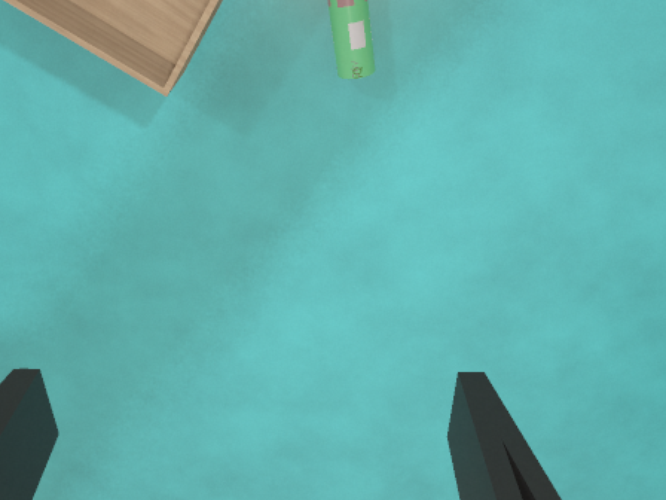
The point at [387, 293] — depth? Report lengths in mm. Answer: 384 millimetres
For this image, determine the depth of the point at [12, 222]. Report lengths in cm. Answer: 35.8 centimetres
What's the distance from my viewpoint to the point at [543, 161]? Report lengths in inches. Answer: 13.3 inches
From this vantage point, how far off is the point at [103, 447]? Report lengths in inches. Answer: 18.1 inches
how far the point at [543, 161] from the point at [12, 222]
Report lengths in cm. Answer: 30.1 centimetres
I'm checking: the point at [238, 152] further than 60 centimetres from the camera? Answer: Nope
